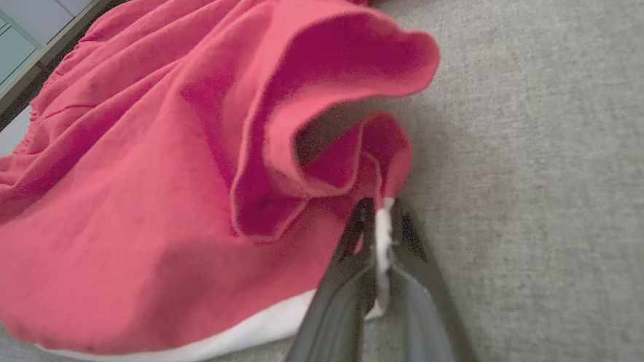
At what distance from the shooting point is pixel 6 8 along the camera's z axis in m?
1.831

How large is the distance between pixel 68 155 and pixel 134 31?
3.41 inches

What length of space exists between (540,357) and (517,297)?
0.51 inches

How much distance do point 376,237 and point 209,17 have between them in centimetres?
16.6

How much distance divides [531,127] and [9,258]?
0.684 feet

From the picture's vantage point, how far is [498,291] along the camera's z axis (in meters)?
0.079

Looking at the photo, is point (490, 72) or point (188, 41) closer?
point (490, 72)

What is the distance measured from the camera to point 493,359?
7.3 centimetres

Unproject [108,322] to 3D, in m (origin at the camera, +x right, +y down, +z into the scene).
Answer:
(-0.064, 0.043, 0.119)

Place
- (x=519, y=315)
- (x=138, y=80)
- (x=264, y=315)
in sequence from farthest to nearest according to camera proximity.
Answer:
(x=138, y=80) > (x=264, y=315) > (x=519, y=315)

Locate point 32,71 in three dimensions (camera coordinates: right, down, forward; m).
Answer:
(-1.480, -0.568, 2.048)

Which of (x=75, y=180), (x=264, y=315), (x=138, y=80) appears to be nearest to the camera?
(x=264, y=315)

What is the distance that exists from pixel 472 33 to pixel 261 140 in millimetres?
101

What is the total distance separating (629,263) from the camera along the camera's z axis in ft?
0.224

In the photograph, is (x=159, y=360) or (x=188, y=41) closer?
(x=159, y=360)

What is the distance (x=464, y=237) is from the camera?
3.58 inches

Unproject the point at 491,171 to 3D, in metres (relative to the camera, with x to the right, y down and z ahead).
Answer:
(0.049, -0.003, 0.098)

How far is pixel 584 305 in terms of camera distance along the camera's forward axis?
6.9 cm

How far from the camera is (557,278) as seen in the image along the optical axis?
0.074 m

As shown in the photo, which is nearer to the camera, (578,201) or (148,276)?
(578,201)

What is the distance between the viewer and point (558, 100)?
10.0 cm

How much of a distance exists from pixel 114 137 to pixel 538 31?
0.599 feet

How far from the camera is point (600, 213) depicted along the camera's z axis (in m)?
0.077
